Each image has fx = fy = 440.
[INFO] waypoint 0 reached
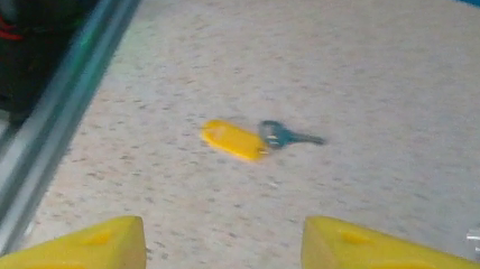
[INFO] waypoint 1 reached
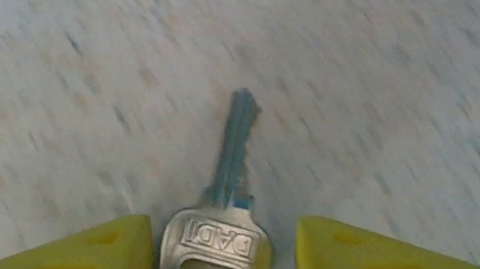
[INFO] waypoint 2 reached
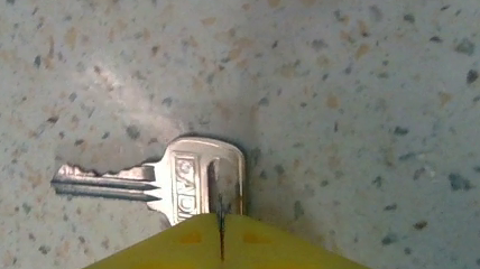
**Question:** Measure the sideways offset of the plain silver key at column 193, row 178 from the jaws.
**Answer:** left 7 mm

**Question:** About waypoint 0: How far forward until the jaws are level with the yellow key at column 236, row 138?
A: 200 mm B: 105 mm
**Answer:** A: 200 mm

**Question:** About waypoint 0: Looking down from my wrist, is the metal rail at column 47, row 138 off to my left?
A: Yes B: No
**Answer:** A: Yes

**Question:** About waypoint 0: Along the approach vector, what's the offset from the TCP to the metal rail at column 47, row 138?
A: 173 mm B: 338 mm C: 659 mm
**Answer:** A: 173 mm

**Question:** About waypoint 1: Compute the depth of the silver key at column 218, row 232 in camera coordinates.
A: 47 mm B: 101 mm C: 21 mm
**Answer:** B: 101 mm

